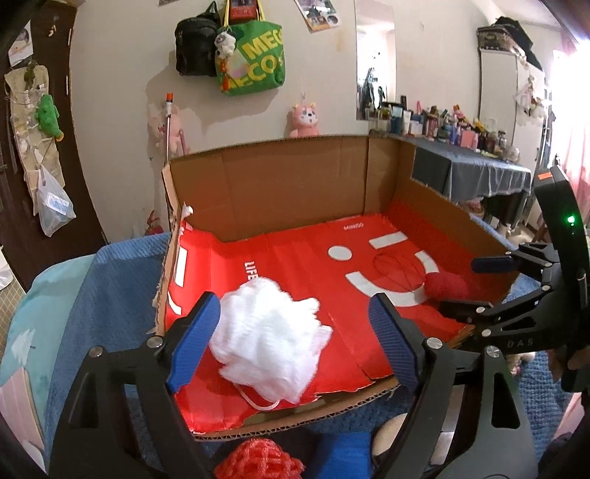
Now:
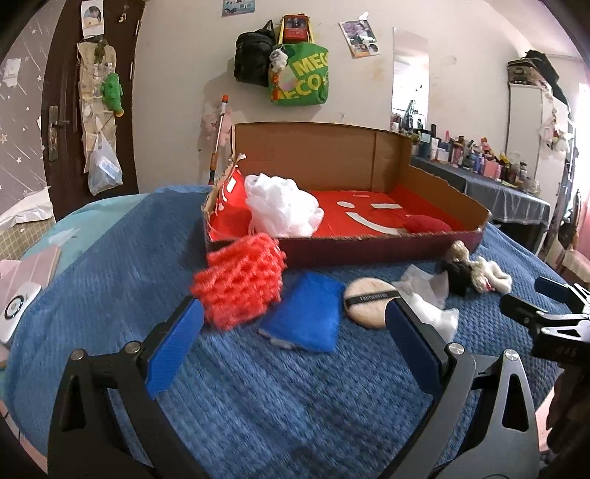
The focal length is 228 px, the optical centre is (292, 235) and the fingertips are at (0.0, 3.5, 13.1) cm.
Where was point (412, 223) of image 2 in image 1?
[437, 289]
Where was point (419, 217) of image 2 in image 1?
[445, 278]
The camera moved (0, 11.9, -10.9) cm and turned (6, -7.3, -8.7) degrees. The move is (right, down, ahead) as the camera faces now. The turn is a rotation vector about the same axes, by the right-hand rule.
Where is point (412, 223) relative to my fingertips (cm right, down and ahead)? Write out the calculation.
In image 1: (437, 289)
Lens distortion: too large to triangulate
Estimated depth: about 28.6 cm
Right of the camera: about 16.6 cm
Down from the camera: about -1.6 cm
From the fingertips = (right, down, depth) - fingertips = (16.6, -1.6, 28.6) - (0.0, 3.5, 13.1) = (16.6, -5.1, 15.5) cm
Would closing now pinch that exact spot? no
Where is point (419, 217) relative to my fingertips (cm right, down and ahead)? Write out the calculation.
In image 1: (445, 278)
Lens distortion: too large to triangulate
Estimated depth: about 28.7 cm
Right of the camera: about 17.9 cm
Down from the camera: about -2.5 cm
From the fingertips = (right, down, depth) - fingertips = (17.9, -2.5, 28.7) - (0.0, 3.5, 13.1) = (17.9, -6.0, 15.6) cm
Would closing now pinch that exact spot? no
